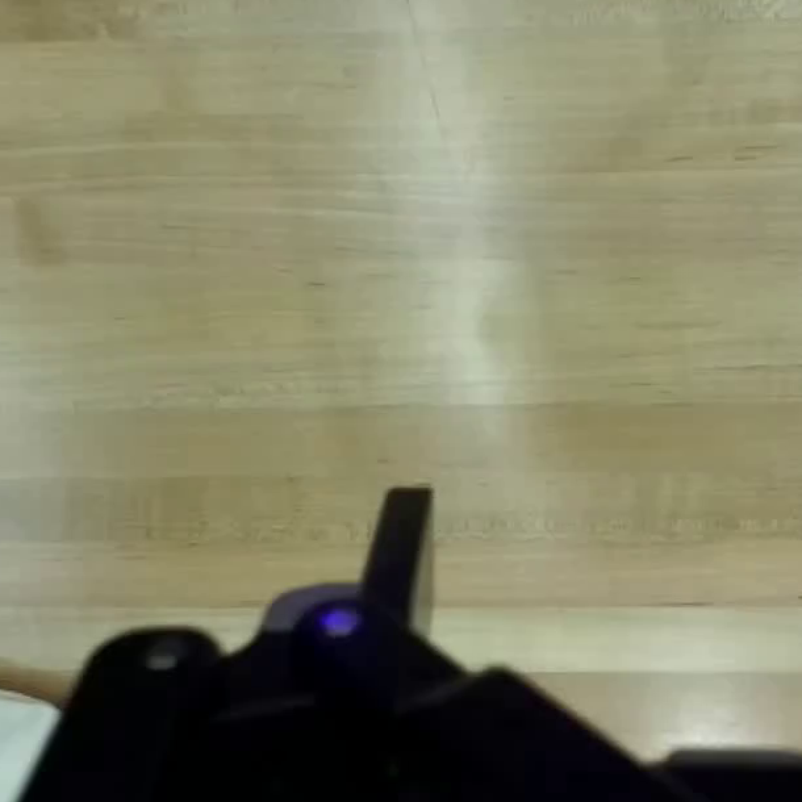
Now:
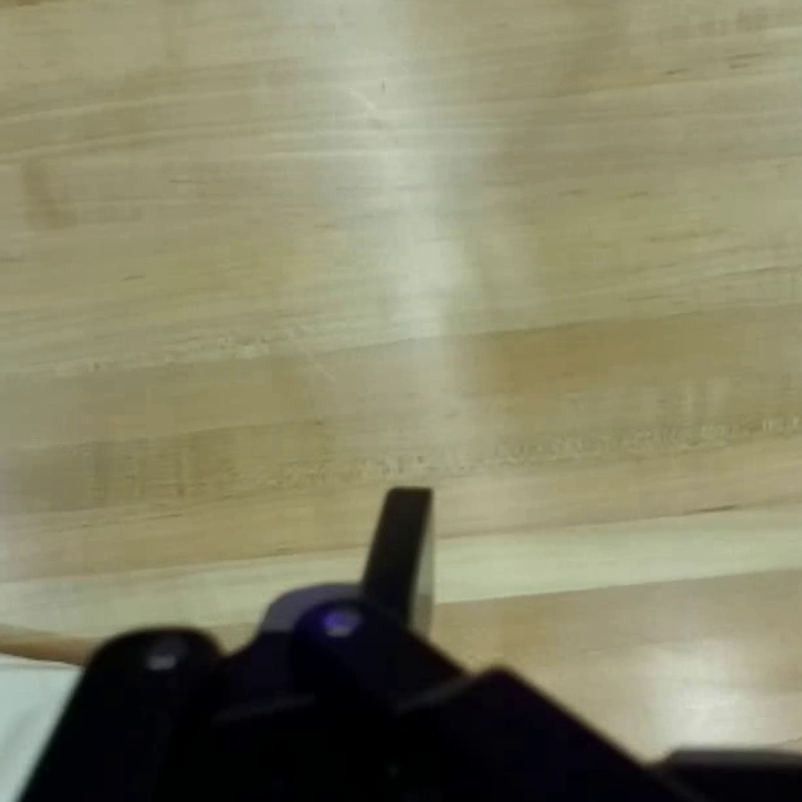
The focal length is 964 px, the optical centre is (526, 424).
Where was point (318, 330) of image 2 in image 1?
[299, 387]
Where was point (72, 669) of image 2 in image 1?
[26, 700]
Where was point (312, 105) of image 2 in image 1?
[310, 164]
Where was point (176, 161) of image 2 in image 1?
[171, 207]
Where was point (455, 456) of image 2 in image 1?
hidden
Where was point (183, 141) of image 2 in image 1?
[179, 188]
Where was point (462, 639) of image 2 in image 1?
hidden
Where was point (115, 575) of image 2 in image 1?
[77, 610]
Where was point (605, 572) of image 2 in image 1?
[568, 655]
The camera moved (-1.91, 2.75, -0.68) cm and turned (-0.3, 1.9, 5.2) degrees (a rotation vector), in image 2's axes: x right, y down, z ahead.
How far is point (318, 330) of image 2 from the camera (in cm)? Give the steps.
In image 1: (299, 387)
Lens distortion: small
Corrected for the turn = (299, 387) rotated by (0.3, -1.9, -5.2) degrees = (262, 404)
Parallax in y = 404 - 330 = 74 px
Pixels from centre = 404 - 424 = -20 px
Depth = (focal length × move down - pixels from centre × move ahead) / parallax = (964 × 2.75 - (-20) × (-0.68)) / 74 = (2651 - 13.6) / 74 = 2637.4 / 74 = 35.6 cm
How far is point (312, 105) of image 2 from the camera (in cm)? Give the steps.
In image 1: (310, 164)
Lens distortion: small
Corrected for the turn = (310, 164) rotated by (0.3, -1.9, -5.2) degrees = (253, 179)
Parallax in y = 179 - 105 = 74 px
Pixels from centre = 179 - 424 = -245 px
Depth = (focal length × move down - pixels from centre × move ahead) / parallax = (964 × 2.75 - (-245) × (-0.68)) / 74 = (2651 - 166.6) / 74 = 2484.4 / 74 = 33.6 cm
